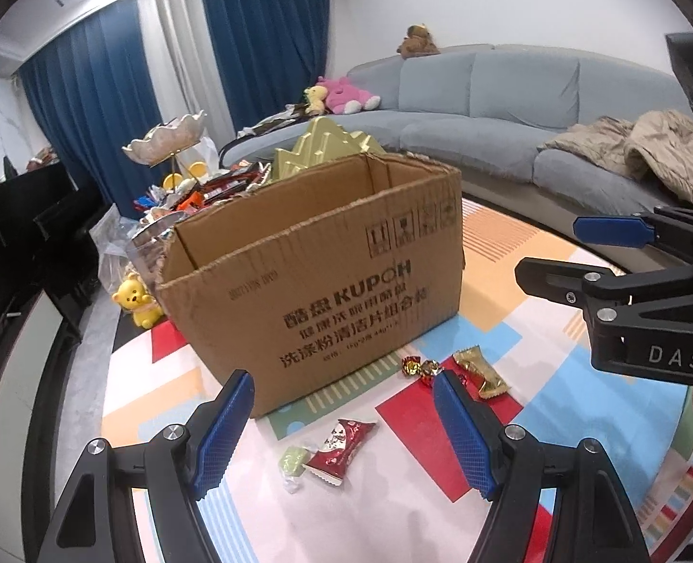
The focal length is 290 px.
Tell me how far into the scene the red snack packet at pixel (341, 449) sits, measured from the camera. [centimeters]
18.7 centimeters.
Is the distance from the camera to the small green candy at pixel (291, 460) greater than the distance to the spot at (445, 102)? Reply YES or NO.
NO.
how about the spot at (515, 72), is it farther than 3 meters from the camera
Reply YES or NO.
NO.
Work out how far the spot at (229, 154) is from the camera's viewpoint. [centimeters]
176.5 centimeters.
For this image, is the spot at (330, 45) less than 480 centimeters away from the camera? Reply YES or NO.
YES.
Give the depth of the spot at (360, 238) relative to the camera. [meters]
0.191 meters.
